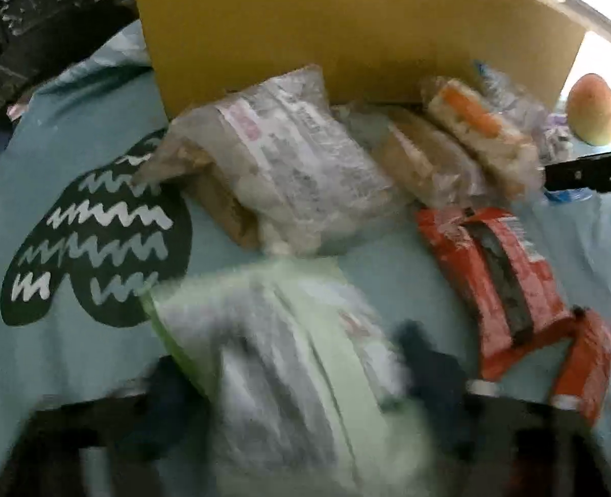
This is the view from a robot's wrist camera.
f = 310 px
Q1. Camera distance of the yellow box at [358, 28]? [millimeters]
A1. 147 mm

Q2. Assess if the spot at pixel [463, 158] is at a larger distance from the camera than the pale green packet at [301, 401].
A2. yes

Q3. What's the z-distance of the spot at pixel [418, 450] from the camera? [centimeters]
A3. 7 cm

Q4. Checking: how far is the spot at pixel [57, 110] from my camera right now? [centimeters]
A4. 23 cm

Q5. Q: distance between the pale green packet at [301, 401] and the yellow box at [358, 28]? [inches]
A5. 7 in

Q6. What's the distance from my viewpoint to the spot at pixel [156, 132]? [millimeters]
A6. 204 mm

